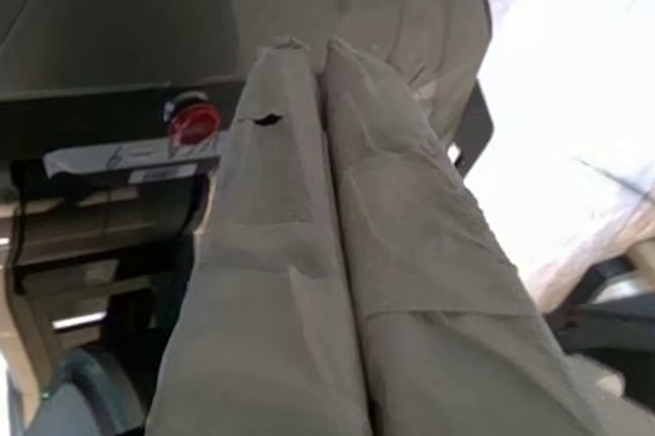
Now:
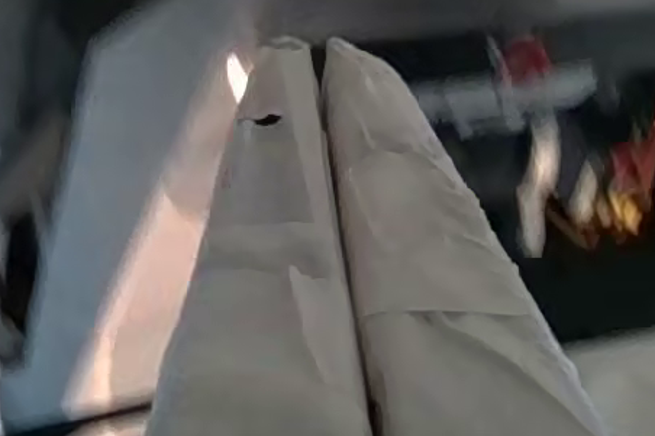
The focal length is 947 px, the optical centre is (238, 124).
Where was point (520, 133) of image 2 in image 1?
[194, 181]
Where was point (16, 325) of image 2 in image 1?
out of view
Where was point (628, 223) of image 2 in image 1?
hidden
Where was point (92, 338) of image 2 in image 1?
out of view
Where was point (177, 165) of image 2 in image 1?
out of view
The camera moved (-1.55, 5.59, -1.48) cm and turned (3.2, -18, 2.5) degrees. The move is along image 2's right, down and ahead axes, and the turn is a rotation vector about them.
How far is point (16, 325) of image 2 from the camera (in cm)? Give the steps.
Match in image 1: out of view, so can't triangulate
Depth by eye ≈ 58.0 cm
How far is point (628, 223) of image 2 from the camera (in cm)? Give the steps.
Match in image 1: hidden, so can't triangulate
Depth by eye ≈ 66.4 cm
